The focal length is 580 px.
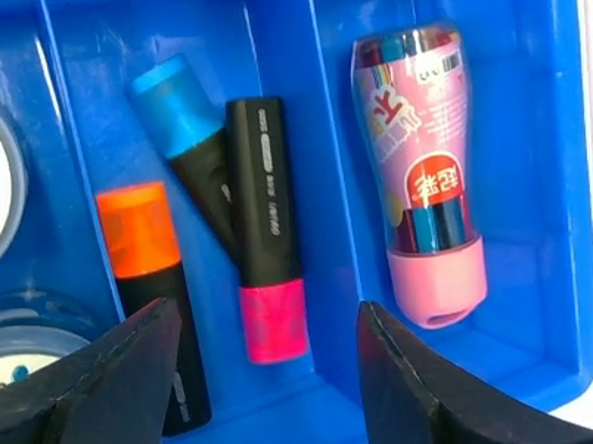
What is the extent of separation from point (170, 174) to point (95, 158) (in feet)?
0.098

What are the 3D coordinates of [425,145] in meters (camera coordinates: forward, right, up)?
(0.234, 0.052, 0.031)

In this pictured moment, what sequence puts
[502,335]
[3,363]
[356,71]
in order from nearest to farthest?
[3,363] → [356,71] → [502,335]

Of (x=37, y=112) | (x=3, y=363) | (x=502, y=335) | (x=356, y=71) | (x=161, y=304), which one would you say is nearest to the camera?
(x=161, y=304)

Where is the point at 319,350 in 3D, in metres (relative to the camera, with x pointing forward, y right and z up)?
(0.264, 0.010, -0.059)

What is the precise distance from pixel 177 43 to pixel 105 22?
0.093 ft

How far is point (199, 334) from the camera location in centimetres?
25.1

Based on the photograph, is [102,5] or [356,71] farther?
[356,71]

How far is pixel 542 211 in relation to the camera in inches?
9.08

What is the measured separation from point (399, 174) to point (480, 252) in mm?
54

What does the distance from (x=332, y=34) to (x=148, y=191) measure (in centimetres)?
10.8

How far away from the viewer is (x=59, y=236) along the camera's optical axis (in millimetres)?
223

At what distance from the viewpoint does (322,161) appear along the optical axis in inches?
8.49

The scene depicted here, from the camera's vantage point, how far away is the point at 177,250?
23.0 centimetres

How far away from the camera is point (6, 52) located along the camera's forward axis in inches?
8.22

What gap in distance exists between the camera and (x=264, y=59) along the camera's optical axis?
239mm

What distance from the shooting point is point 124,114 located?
0.228 meters

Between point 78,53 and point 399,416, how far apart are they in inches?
7.34

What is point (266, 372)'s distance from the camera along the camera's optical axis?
0.264 metres

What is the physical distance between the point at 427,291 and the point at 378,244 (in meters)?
0.037

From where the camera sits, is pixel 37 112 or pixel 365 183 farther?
pixel 365 183

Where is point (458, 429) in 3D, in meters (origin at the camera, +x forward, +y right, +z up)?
(0.066, 0.019, -0.024)

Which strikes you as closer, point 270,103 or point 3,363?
point 3,363
